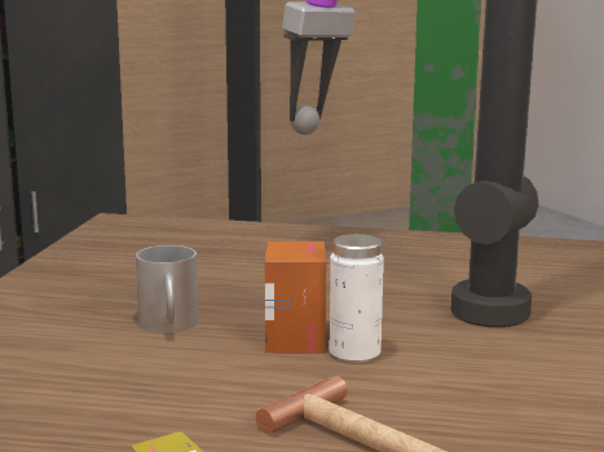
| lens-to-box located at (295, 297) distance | 114 cm. |
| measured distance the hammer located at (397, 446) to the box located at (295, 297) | 29 cm. |
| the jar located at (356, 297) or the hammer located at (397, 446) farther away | The jar. |
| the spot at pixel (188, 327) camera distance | 123 cm. |
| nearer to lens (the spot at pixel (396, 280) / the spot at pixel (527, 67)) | The spot at pixel (527, 67). |
